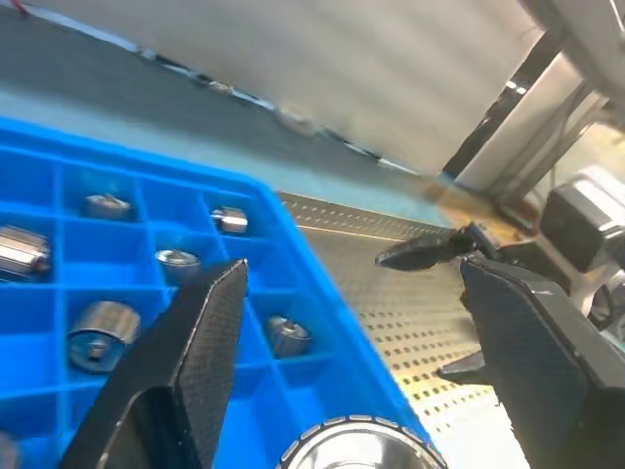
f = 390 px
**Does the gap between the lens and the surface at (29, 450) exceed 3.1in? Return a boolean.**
True

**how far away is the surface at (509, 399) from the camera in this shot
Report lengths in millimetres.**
Roughly 82mm.

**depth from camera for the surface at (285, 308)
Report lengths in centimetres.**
Its depth is about 28.7cm.

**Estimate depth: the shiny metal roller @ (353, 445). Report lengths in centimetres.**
Approximately 8.4cm.

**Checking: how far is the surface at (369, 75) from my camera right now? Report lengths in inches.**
It's about 29.5in away.

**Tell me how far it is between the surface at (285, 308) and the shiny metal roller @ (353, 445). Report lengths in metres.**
About 0.205m.

